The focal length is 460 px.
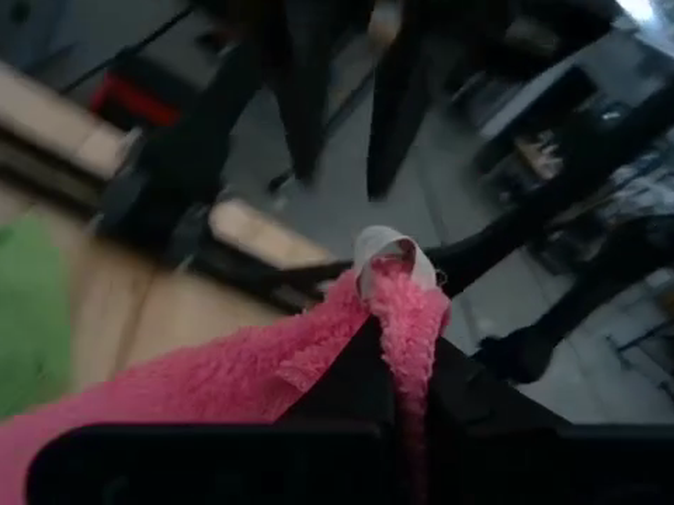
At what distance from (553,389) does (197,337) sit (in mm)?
3476

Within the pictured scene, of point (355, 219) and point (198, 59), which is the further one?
point (355, 219)

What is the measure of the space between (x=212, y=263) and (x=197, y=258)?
2.1 centimetres

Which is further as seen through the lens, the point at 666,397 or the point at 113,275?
the point at 666,397

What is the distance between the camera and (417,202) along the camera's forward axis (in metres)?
3.666

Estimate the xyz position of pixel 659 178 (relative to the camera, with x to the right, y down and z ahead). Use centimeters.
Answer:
(347.9, -79.7, 473.8)

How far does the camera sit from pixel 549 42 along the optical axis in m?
0.177

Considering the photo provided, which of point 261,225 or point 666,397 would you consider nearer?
point 261,225

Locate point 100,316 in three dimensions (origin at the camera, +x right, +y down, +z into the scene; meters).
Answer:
(-0.238, 0.064, 0.465)

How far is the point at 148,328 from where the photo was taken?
49.0 cm

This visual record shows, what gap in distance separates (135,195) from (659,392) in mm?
6193

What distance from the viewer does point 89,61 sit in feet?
6.494

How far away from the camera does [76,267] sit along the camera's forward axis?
18.94 inches

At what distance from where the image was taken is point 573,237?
5384mm

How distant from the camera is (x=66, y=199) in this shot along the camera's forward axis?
0.514m

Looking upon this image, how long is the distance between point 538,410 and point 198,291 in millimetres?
546

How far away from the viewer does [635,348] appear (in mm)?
5074

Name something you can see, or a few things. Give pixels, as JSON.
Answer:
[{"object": "white label", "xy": [379, 240]}]
